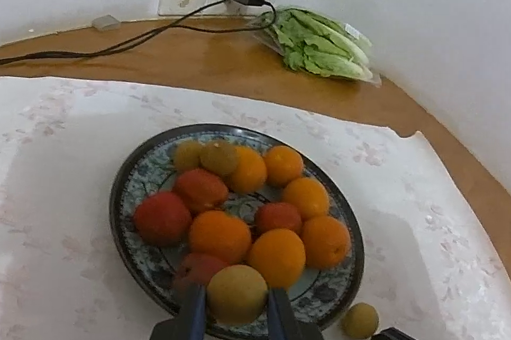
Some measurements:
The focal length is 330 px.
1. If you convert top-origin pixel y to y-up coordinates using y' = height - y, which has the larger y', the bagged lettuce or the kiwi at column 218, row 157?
the bagged lettuce
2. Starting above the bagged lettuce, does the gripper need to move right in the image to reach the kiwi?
no
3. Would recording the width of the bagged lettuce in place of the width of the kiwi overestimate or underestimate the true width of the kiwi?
overestimate
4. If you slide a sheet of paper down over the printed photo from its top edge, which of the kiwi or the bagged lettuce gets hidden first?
the bagged lettuce
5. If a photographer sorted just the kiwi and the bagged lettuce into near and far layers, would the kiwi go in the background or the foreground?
the foreground
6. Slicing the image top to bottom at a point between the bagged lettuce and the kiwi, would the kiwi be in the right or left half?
left
